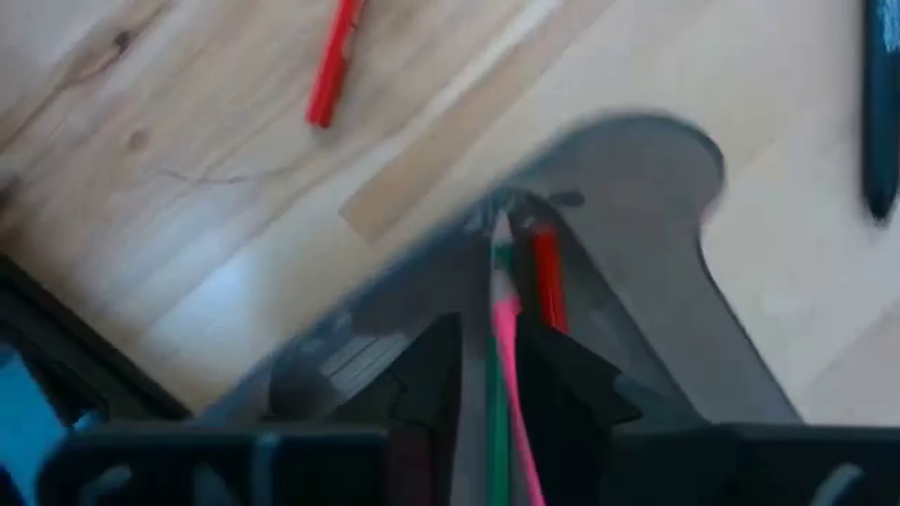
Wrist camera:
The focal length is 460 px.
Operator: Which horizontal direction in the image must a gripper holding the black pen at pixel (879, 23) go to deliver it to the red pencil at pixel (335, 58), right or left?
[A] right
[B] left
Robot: [B] left
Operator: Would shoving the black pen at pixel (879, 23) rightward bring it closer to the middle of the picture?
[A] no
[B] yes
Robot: [A] no
